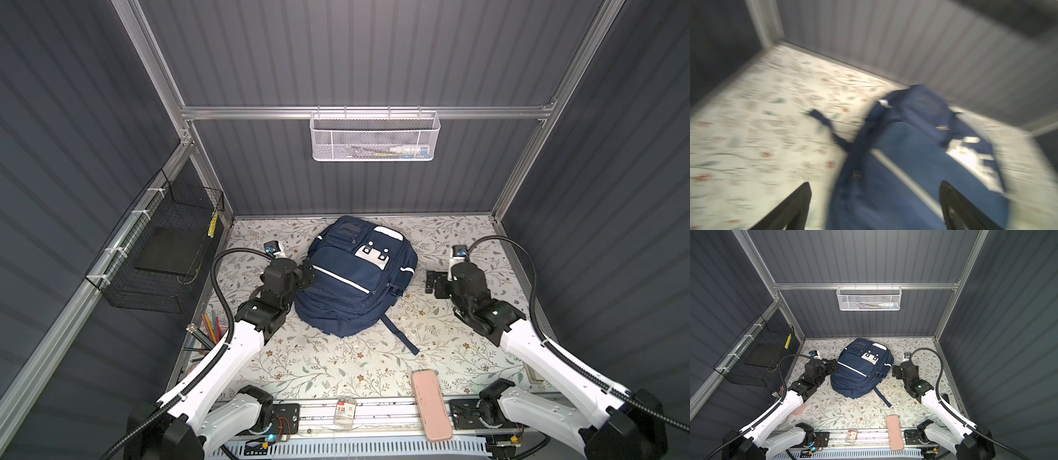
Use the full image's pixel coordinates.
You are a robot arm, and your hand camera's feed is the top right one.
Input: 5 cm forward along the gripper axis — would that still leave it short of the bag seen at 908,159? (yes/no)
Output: yes
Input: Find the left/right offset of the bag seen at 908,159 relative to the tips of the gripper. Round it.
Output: Approximately 6 cm right.
